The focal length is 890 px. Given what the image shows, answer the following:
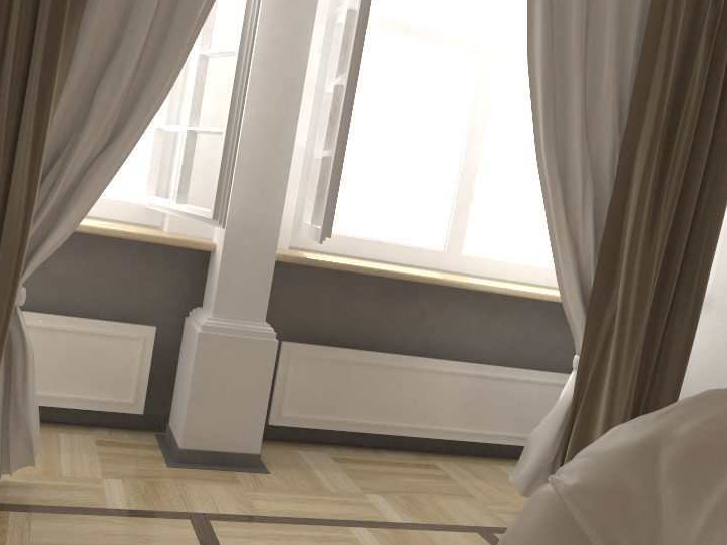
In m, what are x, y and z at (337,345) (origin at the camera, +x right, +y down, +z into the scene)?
(-0.11, 0.31, 3.78)

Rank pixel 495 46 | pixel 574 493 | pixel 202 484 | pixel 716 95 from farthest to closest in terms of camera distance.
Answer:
pixel 495 46 > pixel 716 95 > pixel 202 484 > pixel 574 493

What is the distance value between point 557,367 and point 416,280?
0.98m

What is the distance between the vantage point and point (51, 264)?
3.34 metres

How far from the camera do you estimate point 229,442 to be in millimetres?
3241

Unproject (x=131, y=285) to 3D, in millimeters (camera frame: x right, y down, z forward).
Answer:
(-907, 49, 3452)

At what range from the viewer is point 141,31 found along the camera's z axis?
263 cm

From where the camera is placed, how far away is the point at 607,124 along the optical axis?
127 inches

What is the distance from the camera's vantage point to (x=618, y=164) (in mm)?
3209

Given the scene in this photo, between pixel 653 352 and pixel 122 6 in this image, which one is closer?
pixel 122 6

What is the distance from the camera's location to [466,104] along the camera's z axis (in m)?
4.01

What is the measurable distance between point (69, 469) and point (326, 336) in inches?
48.5

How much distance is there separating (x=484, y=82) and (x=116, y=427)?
7.06 feet

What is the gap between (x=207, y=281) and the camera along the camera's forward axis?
11.1 feet

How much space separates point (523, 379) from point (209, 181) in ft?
5.37

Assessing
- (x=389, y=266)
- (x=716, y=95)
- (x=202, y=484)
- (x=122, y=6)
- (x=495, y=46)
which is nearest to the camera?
(x=122, y=6)

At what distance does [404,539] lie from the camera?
2.86 metres

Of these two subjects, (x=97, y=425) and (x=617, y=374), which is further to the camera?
(x=97, y=425)

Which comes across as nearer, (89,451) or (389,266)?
(89,451)

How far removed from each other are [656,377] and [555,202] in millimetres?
796

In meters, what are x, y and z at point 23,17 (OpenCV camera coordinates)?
(-0.95, -0.71, 2.47)

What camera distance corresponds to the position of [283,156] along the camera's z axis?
322 cm

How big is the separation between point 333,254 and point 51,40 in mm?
1661
